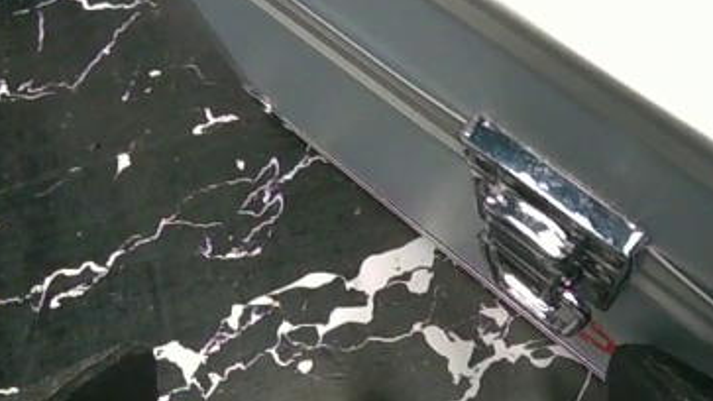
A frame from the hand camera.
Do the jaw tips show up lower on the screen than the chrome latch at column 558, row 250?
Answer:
Yes.
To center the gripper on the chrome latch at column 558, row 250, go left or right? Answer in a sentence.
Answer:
Relative to the gripper, the chrome latch at column 558, row 250 is on the right.
